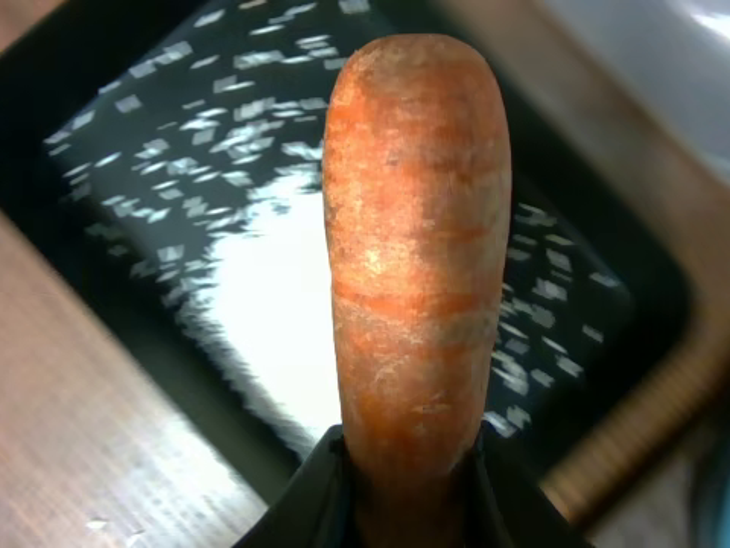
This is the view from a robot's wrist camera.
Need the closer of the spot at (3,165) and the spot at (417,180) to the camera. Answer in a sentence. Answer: Of the spot at (417,180) and the spot at (3,165), the one nearer the lens is the spot at (417,180).
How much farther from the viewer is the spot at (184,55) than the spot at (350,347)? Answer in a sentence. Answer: Along the optical axis, the spot at (184,55) lies beyond the spot at (350,347) by 16.6 cm.
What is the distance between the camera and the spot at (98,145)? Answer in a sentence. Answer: The z-distance from the camera to the spot at (98,145) is 24.0 cm.
